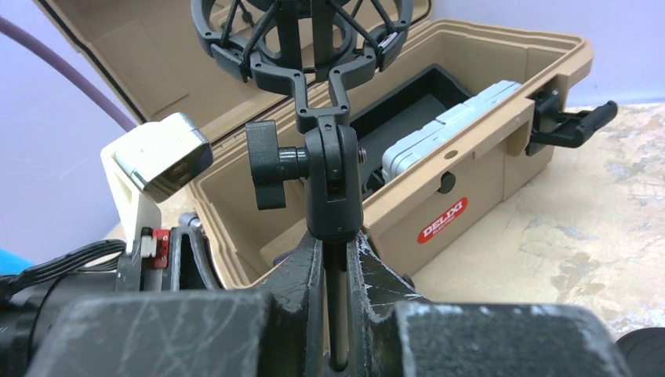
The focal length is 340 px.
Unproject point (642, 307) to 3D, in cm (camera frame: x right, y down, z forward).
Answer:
(29.6, 11.1, 32.8)

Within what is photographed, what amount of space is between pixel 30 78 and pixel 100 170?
8.13 inches

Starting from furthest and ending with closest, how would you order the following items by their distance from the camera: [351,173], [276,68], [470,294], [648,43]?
[648,43], [470,294], [276,68], [351,173]

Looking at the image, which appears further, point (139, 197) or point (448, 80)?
point (448, 80)

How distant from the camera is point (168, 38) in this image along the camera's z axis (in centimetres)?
39.4

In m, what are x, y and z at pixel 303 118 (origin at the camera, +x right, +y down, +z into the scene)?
(-0.012, -0.026, 0.117)

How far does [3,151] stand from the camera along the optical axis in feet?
1.99

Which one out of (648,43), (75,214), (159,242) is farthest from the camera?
(75,214)

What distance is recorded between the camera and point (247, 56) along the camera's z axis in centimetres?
13.7

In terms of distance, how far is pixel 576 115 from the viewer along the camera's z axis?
0.34 meters

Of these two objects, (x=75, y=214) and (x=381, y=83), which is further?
(x=75, y=214)

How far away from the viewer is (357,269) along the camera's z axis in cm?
9.5

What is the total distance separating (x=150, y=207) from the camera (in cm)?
18.1

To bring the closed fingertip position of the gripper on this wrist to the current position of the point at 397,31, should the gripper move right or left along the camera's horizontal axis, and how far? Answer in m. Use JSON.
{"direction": "right", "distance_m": 0.028}

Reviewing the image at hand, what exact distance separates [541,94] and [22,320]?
434mm

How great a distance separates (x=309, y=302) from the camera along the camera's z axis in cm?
7.3

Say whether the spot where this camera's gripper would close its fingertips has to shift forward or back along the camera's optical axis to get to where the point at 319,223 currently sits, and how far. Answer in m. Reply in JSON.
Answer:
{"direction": "back", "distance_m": 0.030}

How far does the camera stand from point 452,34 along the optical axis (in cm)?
49.5

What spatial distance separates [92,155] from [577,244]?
0.89 metres

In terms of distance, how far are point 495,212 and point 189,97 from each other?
1.398ft

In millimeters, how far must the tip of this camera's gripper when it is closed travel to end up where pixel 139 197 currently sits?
104

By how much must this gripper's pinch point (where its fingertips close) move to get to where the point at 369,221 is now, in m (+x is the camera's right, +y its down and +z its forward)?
(0.027, -0.003, 0.134)

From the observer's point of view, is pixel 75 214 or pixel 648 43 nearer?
pixel 648 43

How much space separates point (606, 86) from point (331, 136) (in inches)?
24.69

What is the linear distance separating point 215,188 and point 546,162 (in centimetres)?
44.6

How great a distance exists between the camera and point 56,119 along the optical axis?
0.67 meters

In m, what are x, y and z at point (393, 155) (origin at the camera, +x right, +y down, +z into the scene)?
(0.057, -0.040, 0.357)
